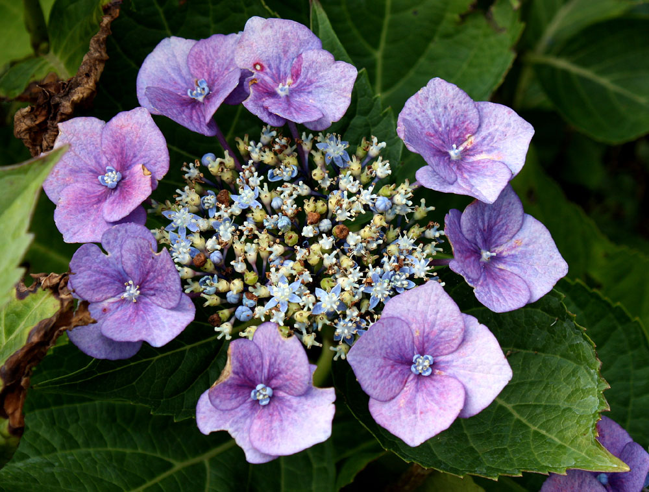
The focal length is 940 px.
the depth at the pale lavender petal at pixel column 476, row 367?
23.6 centimeters

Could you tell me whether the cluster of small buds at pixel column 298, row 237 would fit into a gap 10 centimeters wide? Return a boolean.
True

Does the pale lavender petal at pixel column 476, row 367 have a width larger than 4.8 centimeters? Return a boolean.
False

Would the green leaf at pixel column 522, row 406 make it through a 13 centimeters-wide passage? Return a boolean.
True

